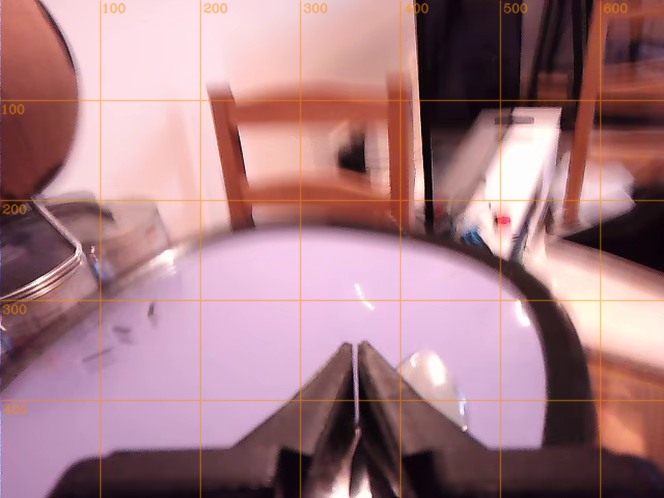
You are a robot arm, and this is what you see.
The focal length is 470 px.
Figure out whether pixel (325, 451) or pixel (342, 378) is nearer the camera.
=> Pixel (325, 451) is closer to the camera.
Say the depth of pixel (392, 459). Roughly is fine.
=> About 8 cm from the camera.
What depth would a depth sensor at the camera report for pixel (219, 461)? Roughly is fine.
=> The depth is 6 cm.
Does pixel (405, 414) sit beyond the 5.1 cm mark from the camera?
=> Yes
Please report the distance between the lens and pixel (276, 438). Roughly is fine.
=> Pixel (276, 438) sits about 8 cm away.
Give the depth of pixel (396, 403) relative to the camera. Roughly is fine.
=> Estimated at 9 cm.
